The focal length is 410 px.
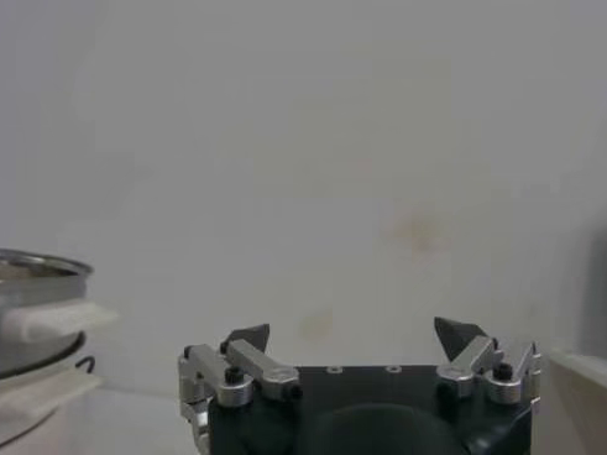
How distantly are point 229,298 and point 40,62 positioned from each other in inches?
20.16

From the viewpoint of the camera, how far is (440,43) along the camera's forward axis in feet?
2.333

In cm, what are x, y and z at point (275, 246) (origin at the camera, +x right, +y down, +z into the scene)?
(-4.7, 3.2, 69.3)

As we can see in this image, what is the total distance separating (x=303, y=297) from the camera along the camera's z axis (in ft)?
2.261

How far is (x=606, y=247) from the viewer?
69.8cm

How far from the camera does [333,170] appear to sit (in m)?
0.700

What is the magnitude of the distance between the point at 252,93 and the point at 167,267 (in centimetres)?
32.5

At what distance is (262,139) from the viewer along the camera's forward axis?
2.301ft

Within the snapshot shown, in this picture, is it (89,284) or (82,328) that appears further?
(89,284)

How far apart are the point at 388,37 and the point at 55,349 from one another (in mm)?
667

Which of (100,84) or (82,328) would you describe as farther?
(100,84)

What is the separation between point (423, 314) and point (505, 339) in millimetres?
157

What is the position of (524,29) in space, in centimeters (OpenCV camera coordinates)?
(40.4, -36.2, 71.4)

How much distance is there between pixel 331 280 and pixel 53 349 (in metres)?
0.418

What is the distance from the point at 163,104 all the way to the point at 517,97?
2.039 feet

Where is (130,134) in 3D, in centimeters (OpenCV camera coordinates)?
(-28.8, -15.6, 70.6)

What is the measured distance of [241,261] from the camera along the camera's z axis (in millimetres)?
691

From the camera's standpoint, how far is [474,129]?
0.706 meters

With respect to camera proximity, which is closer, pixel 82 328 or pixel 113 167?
pixel 82 328

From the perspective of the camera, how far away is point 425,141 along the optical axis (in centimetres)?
70.4

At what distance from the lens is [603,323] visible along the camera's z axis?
27.21 inches
